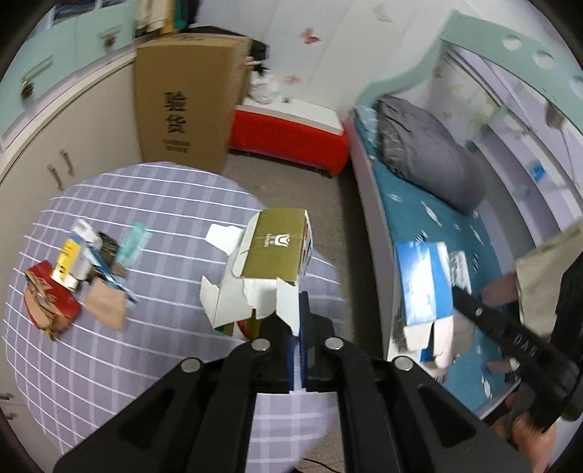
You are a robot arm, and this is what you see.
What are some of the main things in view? A patterned cloth with small items on it, a tall cardboard box, a grey pillow, and black robot arms with pale gripper tips are in view.
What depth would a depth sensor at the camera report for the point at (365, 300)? 45.6 in.
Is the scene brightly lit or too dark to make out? The scene is brightly lit, and objects are easy to make out.
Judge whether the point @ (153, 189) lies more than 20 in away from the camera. No.
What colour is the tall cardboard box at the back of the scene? Brown
